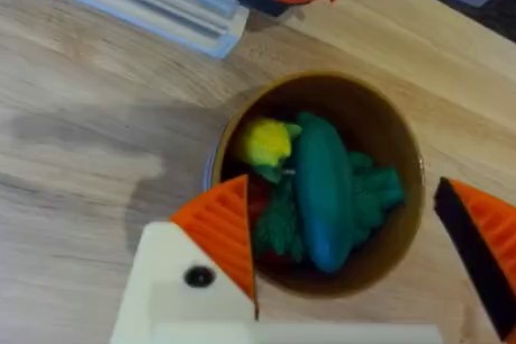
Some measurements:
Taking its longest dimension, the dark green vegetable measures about 0.093 m.
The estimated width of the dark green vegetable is 0.031 m.
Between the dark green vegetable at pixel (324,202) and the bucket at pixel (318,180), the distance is 0.013 m.
